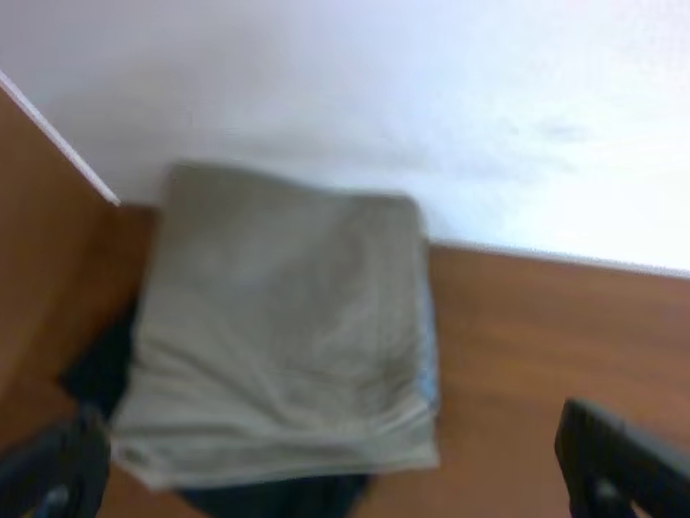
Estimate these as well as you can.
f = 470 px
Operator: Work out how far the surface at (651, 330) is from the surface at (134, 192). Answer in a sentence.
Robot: A string stretched from the surface at (651, 330) to the surface at (134, 192) would measure 59.4 centimetres.
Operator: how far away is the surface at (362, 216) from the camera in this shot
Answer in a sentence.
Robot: The surface at (362, 216) appears at a camera distance of 45.4 centimetres.
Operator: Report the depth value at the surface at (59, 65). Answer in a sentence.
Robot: In this image, the depth of the surface at (59, 65) is roughly 41.7 centimetres.
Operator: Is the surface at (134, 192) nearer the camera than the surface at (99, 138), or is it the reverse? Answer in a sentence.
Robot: Looking at the surface at (134, 192) and the surface at (99, 138), what sits nearer the lens is the surface at (99, 138).
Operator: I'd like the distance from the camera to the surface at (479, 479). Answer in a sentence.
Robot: Measured from the camera, the surface at (479, 479) is 38.8 centimetres away.
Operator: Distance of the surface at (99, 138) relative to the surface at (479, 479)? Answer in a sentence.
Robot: The surface at (99, 138) lies at a distance from the surface at (479, 479) of about 50.9 centimetres.
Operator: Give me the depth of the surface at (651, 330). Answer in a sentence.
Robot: The range from the camera to the surface at (651, 330) is 42.6 centimetres.
